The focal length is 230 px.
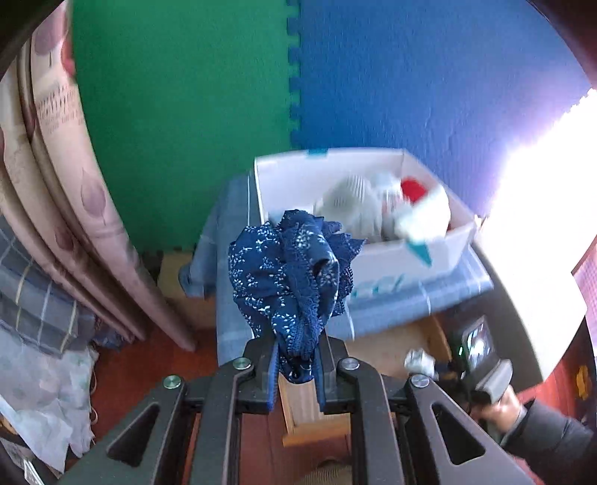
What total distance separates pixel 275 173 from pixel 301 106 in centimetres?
21.7

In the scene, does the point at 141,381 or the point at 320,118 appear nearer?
the point at 320,118

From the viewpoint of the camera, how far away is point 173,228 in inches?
25.57

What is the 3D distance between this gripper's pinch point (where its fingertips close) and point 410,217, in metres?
0.18

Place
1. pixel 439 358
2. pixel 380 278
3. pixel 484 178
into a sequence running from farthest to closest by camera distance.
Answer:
pixel 484 178 → pixel 439 358 → pixel 380 278

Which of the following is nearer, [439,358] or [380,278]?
[380,278]

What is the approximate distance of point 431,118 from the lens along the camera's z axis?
462mm

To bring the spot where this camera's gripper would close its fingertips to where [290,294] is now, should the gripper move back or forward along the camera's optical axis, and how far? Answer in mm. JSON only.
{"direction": "back", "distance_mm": 31}

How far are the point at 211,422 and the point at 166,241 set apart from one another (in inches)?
29.82

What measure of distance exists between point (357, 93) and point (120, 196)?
2.315 feet

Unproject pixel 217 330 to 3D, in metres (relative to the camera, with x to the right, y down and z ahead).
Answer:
(-0.102, 0.098, 0.279)

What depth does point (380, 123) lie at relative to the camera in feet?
1.59

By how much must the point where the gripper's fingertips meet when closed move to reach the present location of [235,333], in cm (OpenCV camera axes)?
(-7.5, 6.3, 14.2)

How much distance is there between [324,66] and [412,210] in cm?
38.5

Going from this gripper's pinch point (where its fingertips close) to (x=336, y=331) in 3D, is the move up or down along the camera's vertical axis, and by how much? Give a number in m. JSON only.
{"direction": "down", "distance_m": 0.060}

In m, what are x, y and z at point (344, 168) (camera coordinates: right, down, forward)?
(0.090, -0.160, 0.390)

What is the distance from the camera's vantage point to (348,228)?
0.25 meters

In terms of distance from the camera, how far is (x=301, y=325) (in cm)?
9.2

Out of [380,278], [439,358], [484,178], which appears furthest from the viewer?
[484,178]

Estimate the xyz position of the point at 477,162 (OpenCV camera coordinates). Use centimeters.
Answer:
(64.7, -33.0, 56.5)

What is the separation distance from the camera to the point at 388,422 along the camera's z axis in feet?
0.15

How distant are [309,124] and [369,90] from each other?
171mm

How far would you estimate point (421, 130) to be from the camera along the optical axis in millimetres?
494

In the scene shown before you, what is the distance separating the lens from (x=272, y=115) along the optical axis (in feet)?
1.50

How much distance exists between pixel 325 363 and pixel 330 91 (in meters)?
0.54

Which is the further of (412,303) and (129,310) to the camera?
(129,310)

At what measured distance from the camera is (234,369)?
74 millimetres
